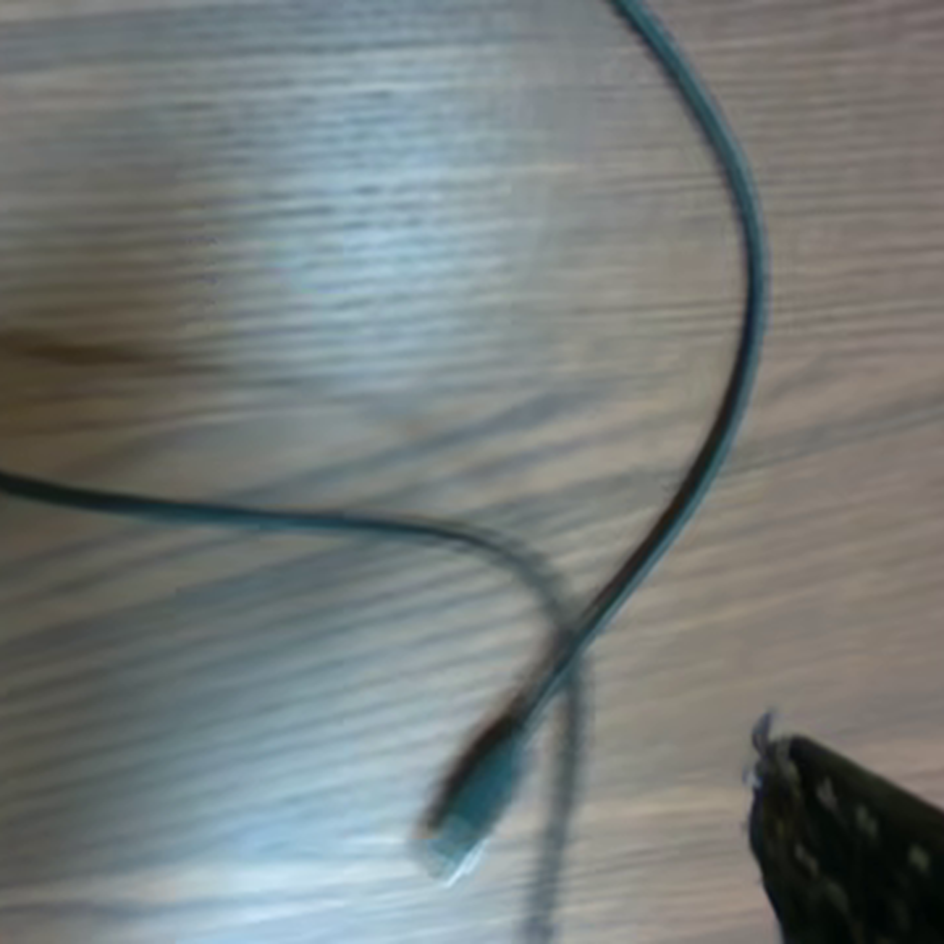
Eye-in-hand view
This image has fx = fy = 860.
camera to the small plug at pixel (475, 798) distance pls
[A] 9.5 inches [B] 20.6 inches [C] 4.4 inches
A

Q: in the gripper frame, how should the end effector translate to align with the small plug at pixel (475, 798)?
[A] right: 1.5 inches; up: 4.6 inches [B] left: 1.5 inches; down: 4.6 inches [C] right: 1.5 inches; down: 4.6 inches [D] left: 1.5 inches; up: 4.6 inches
C

